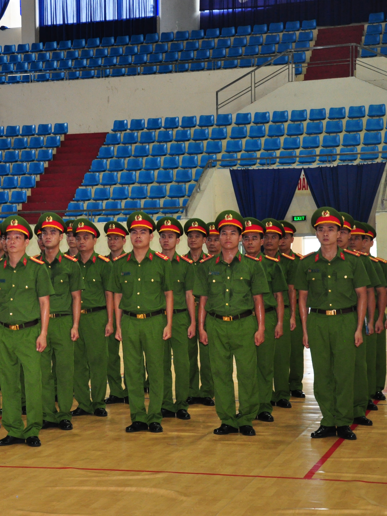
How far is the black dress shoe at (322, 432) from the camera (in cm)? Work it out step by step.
Edges: (311, 433), (336, 433)
True size parallel to the image plane: about 20.3 cm
Apparent size = 336 - 311 = 25 px
Focal length: about 1360 px
Distance = focal length * true size / apparent size = 1360 * 20.3 / 25 = 1104.3 cm
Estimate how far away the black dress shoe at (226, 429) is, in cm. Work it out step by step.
Edges: (213, 430), (238, 430)
True size parallel to the image plane: about 20.3 cm
Apparent size = 238 - 213 = 25 px
Distance = focal length * true size / apparent size = 1360 * 20.3 / 25 = 1104.3 cm
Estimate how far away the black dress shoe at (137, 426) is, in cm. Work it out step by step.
Edges: (125, 429), (148, 425)
True size parallel to the image plane: about 19.7 cm
Apparent size = sqrt((148 - 125)^2 + (429 - 425)^2) = 23 px
Distance = focal length * true size / apparent size = 1360 * 19.7 / 23 = 1164.9 cm
